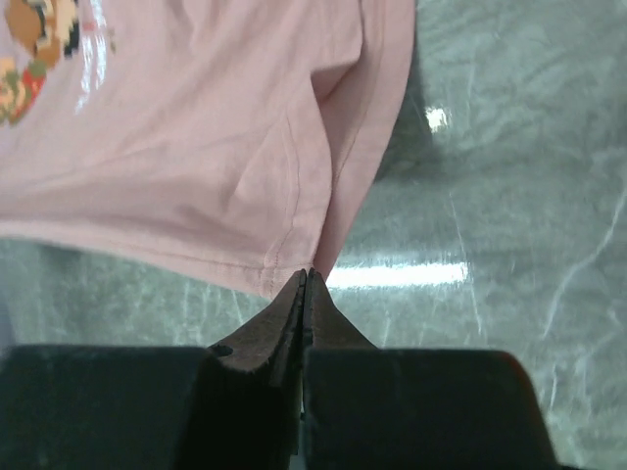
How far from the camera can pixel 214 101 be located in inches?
12.19

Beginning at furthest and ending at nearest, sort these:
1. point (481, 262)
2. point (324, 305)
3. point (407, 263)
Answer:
point (407, 263), point (481, 262), point (324, 305)

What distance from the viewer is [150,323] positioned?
16.99 inches

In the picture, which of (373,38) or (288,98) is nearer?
(373,38)

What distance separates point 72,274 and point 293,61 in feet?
1.440

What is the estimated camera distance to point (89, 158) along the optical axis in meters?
0.402

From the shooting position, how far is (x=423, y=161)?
236 mm

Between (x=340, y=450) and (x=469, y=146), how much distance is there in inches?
8.63

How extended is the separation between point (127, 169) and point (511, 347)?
0.357 meters

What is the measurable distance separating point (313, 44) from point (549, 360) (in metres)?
0.243

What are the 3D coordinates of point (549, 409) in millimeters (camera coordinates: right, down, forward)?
(132, 102, 221)

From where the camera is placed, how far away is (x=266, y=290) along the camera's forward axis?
0.263m

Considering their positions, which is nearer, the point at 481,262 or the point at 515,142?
the point at 515,142

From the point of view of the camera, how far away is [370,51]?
237 millimetres

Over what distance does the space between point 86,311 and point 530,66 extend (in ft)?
1.841

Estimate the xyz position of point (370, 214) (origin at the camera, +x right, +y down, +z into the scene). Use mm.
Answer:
(33, -12, 261)

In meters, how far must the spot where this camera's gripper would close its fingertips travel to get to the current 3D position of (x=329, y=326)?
0.059

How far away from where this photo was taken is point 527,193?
0.684 ft

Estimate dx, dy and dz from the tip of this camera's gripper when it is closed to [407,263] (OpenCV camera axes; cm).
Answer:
(6.2, 0.2, 10.4)

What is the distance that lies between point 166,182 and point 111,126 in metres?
0.101

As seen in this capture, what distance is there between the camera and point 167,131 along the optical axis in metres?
0.341

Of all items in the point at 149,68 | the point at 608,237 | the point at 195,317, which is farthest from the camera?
the point at 195,317

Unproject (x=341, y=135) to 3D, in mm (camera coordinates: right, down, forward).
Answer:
(13, -62, 245)

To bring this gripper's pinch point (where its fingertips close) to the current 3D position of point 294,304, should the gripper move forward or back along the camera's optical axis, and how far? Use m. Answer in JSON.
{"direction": "back", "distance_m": 0.041}

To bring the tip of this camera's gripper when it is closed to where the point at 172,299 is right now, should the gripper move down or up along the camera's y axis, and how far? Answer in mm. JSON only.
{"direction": "down", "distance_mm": 50}

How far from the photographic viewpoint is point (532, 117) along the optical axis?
0.660 ft
